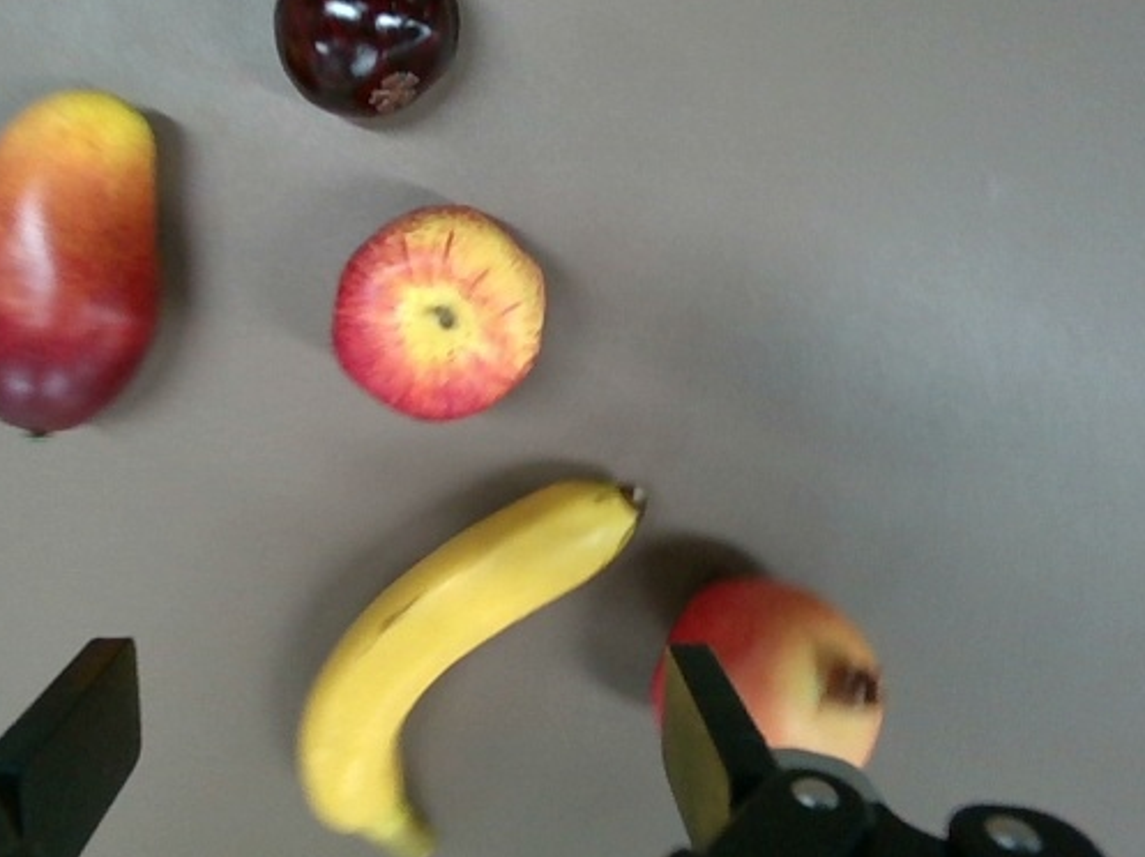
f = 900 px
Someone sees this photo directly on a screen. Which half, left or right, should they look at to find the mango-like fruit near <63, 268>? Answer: left
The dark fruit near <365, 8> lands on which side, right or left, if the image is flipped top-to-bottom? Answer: left
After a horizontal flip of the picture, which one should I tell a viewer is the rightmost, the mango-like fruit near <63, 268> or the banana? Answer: the mango-like fruit
